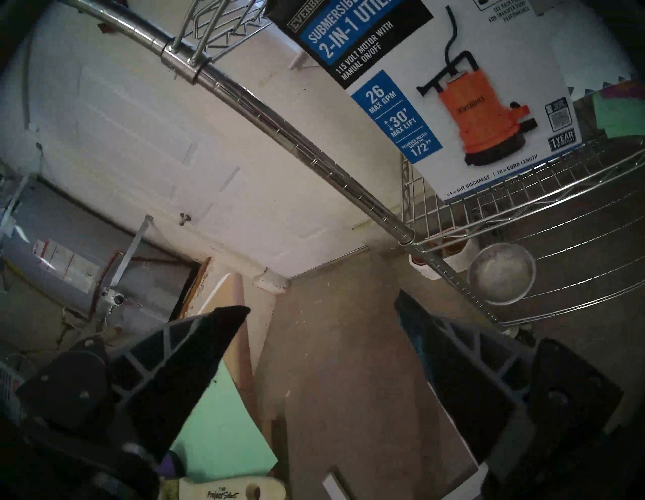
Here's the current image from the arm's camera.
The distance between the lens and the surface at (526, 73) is 18.3 cm.
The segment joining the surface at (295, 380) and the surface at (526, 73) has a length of 148.1 cm.
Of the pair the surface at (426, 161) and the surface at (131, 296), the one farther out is the surface at (131, 296).
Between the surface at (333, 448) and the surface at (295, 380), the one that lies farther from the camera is the surface at (295, 380).
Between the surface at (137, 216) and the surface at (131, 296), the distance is 51.8 cm.
